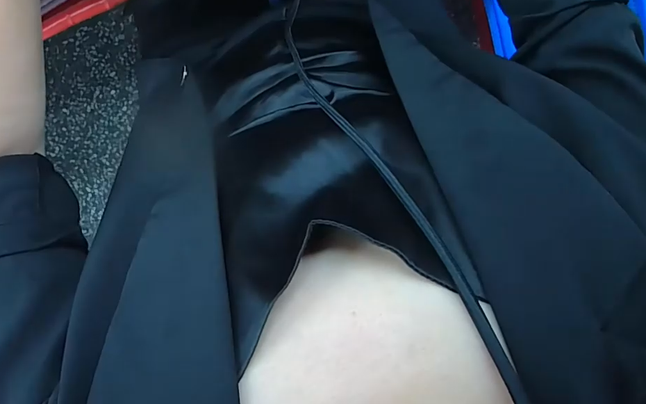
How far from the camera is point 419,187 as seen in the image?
0.210 meters

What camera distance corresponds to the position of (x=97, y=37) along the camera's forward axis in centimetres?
95.1

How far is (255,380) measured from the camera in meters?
0.166

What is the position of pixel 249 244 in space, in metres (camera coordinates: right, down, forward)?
(-0.034, 0.020, 0.201)

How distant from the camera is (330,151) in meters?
0.239

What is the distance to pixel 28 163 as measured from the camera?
224 millimetres

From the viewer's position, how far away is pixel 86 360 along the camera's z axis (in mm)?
175

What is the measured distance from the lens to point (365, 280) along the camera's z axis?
0.184 meters

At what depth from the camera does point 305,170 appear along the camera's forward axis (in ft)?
0.758

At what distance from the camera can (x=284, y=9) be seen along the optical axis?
41.7cm
